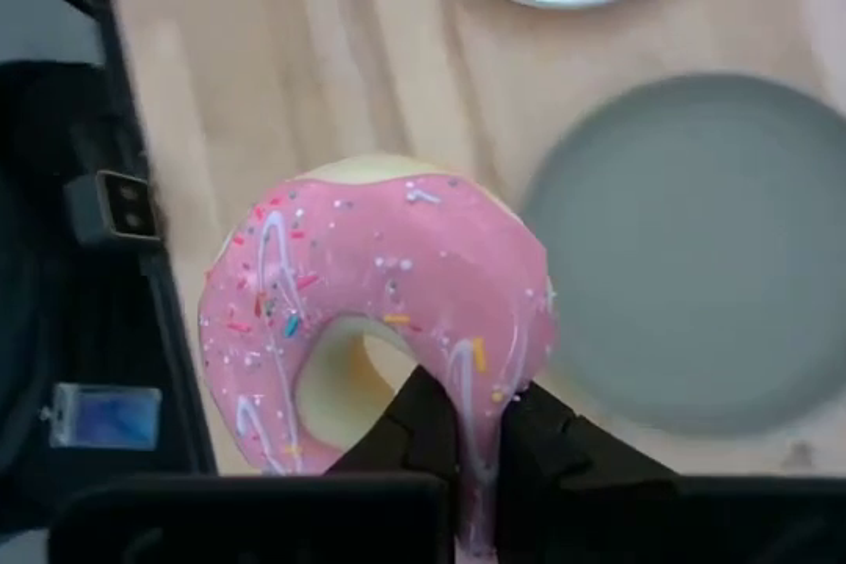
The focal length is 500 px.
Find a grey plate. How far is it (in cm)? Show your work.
Pixel: (715, 213)
Opposite edges: (683, 78), (763, 428)
Size in the image = √((763 − 683)² + (428 − 78)²) = 359 px
Physical size ≈ 20.0 cm
Distance from the camera = focal length × physical size / size in the image = 500 × 20.0 / 359 = 27.9 cm
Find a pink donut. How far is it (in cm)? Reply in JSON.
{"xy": [390, 248], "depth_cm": 8.8}
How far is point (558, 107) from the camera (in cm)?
30.5
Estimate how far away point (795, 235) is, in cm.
27.4
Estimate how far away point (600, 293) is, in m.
0.292
